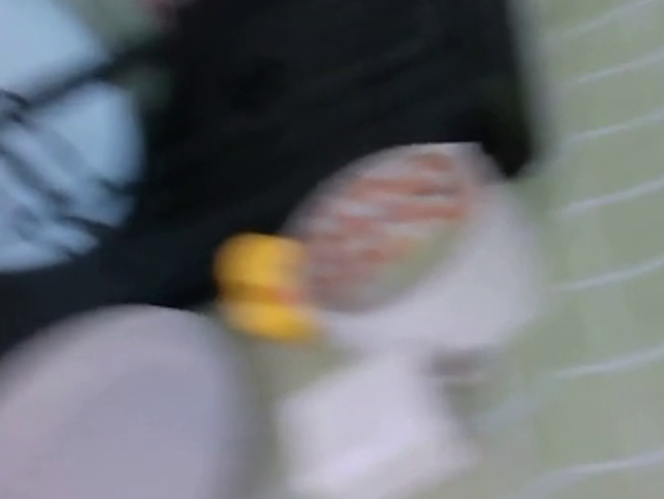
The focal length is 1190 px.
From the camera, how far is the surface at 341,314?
approx. 17.0 inches
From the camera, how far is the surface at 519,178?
approx. 18.6 inches
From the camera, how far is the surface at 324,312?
approx. 17.4 inches
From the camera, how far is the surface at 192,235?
approx. 21.4 inches
